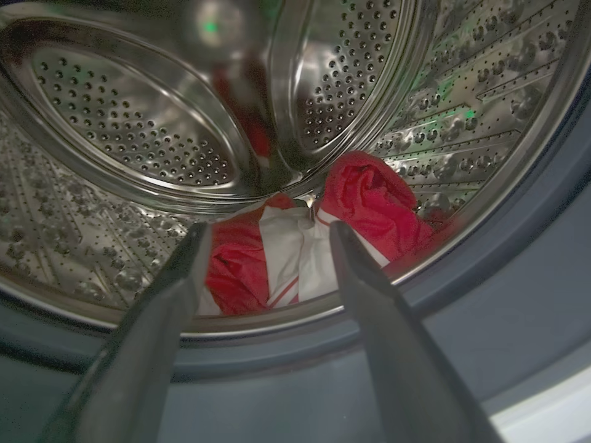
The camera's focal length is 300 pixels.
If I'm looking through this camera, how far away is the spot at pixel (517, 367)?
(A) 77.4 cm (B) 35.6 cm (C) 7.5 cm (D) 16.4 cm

D

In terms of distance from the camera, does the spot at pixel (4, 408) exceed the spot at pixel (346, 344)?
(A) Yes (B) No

B

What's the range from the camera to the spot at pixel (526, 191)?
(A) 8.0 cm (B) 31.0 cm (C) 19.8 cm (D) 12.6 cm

C

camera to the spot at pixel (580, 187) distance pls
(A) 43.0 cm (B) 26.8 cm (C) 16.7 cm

C

